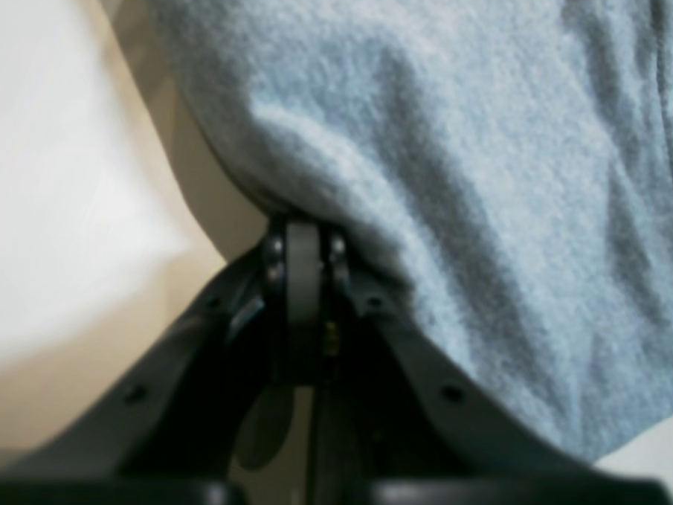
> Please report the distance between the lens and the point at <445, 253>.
About 5.1 inches
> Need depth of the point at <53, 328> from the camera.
About 3.7 inches
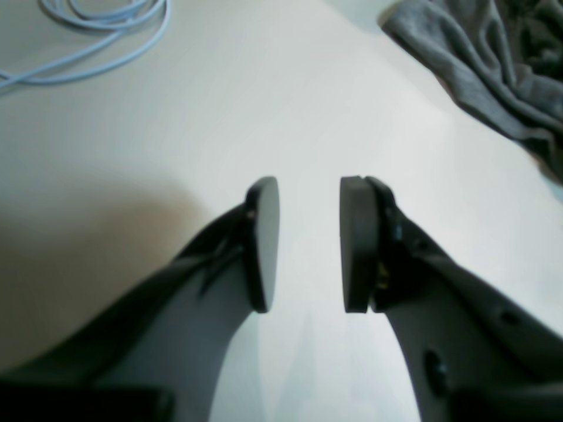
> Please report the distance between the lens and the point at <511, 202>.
About 8.8 inches
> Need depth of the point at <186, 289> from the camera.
About 2.8 inches
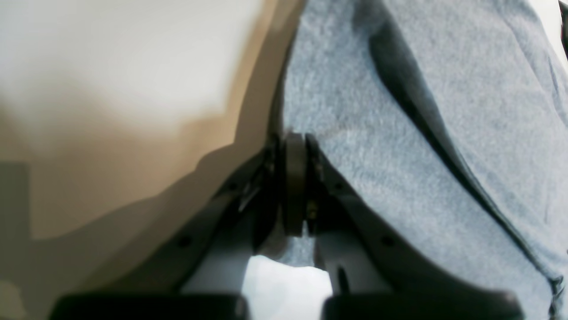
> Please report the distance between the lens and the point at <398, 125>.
About 6.8 inches
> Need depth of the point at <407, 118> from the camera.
About 7.0 inches
